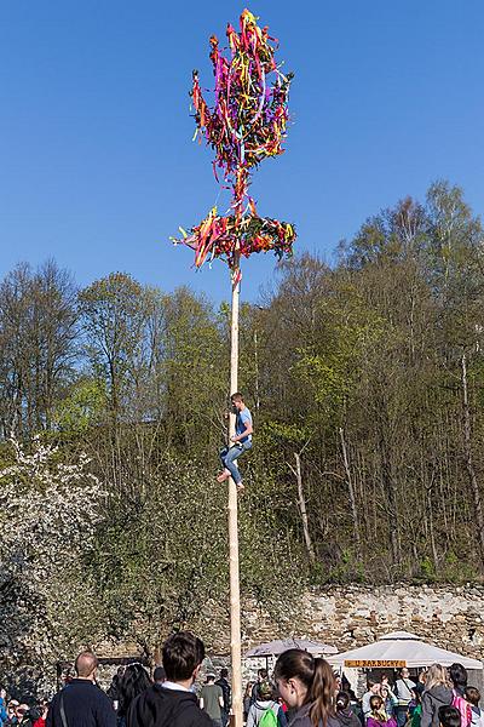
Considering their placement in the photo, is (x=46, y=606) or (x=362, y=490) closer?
(x=46, y=606)

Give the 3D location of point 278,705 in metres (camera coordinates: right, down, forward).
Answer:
(0.43, 3.95, 11.43)

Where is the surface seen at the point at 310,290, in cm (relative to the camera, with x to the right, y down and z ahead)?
(306, -328, 4428)

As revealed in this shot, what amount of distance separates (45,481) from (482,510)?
17161mm

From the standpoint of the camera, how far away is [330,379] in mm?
36875

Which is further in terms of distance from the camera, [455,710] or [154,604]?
[154,604]

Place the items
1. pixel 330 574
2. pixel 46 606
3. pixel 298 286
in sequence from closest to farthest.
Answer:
pixel 46 606 → pixel 330 574 → pixel 298 286

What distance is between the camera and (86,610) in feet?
77.1

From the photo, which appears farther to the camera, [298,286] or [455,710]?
[298,286]

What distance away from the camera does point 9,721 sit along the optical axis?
1870 cm

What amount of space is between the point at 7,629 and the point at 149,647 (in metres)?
3.62

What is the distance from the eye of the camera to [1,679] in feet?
78.1

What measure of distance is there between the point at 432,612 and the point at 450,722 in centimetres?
2372

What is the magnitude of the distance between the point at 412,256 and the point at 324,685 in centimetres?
4414

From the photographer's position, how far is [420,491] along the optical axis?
1444 inches

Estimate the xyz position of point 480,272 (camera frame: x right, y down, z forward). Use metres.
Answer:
(9.71, -3.71, 40.16)

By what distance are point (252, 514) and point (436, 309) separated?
600 inches

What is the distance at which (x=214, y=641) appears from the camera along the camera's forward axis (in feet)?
93.7

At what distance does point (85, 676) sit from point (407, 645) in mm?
15273

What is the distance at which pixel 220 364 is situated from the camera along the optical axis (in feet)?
130

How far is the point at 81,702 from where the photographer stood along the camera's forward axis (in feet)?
21.4

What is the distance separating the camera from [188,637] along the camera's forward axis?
4.94m

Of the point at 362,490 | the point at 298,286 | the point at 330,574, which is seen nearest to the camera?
the point at 330,574
